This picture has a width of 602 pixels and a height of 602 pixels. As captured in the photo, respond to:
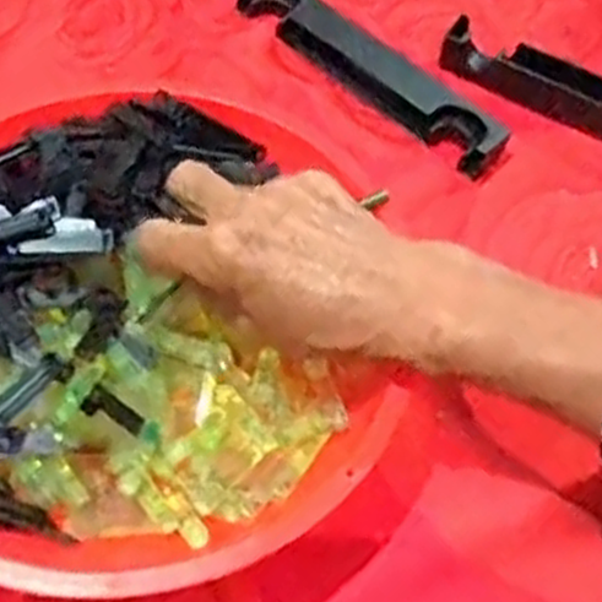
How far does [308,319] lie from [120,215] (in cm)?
12.0

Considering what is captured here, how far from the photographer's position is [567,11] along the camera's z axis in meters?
0.660

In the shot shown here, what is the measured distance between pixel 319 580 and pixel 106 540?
0.297 feet

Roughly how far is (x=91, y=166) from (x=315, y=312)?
0.468ft

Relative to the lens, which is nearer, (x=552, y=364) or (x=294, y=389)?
(x=552, y=364)

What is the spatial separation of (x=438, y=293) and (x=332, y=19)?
286 mm

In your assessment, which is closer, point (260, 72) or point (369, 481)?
point (369, 481)

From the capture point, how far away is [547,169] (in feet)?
1.863

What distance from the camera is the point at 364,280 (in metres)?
0.367

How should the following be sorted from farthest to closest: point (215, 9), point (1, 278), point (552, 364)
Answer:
1. point (215, 9)
2. point (1, 278)
3. point (552, 364)

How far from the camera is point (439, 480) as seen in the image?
1.455 feet

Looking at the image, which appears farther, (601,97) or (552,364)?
(601,97)

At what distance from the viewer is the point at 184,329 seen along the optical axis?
0.450 meters

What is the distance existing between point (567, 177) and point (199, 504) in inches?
11.85

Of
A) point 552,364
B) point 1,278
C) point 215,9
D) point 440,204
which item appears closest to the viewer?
point 552,364

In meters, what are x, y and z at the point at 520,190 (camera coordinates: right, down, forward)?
(0.128, -0.065, 0.557)

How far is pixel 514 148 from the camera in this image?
0.572 meters

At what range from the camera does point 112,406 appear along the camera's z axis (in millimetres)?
421

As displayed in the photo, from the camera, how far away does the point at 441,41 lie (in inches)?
24.30

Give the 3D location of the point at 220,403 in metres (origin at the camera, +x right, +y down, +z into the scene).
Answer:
(-0.037, 0.047, 0.443)

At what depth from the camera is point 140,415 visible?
431 millimetres

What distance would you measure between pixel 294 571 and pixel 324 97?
0.934 ft

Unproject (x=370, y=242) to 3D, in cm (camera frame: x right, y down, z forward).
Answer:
(2.8, -2.3, 37.8)
